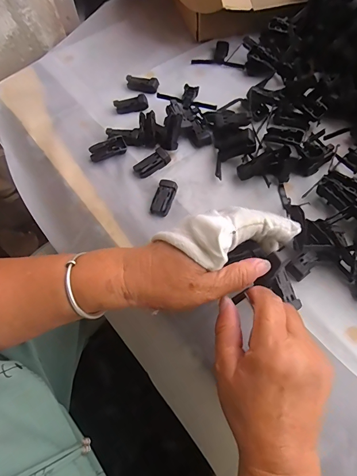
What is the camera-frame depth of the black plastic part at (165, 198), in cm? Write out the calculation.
Opposite edges: (170, 180), (156, 216)
Physical size across the view ≈ 4.6 cm
Size in pixels = √((170 - 156)² + (216 - 180)²) = 39 px
Focal length ≈ 330 px
Depth = focal length · physical size / size in pixels = 330 · 4.6 / 39 = 38.9 cm
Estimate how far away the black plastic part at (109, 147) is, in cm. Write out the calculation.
Opposite edges: (89, 156), (126, 144)
Physical size across the view ≈ 5.1 cm
Size in pixels = √((126 - 89)² + (156 - 144)²) = 39 px
Depth = focal length · physical size / size in pixels = 330 · 5.1 / 39 = 43.2 cm
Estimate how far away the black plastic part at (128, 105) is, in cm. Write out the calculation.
Opposite edges: (115, 109), (147, 101)
Physical size across the view ≈ 4.8 cm
Size in pixels = √((147 - 115)² + (109 - 101)²) = 33 px
Depth = focal length · physical size / size in pixels = 330 · 4.8 / 33 = 48.0 cm
